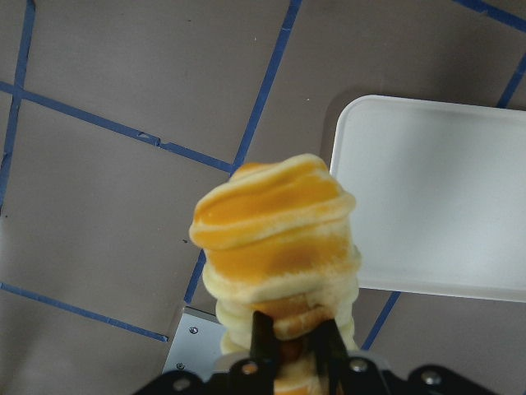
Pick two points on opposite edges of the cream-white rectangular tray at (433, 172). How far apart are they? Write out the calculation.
Actual size ≈ 22.0 cm
Edge pixels: (423, 292), (439, 102)
Size in pixels = √((439 - 423)² + (292 - 102)²) = 191 px
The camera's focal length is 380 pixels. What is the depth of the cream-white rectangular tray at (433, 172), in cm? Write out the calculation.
Distance = focal length · actual size / size in pixels = 380 · 22.0 / 191 = 43.8 cm
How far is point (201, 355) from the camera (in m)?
0.493
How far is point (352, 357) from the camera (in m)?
0.117
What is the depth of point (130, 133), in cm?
41.2
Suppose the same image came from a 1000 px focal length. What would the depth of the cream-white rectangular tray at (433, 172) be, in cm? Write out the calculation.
Distance = focal length · actual size / size in pixels = 1000 · 22.0 / 191 = 115.2 cm
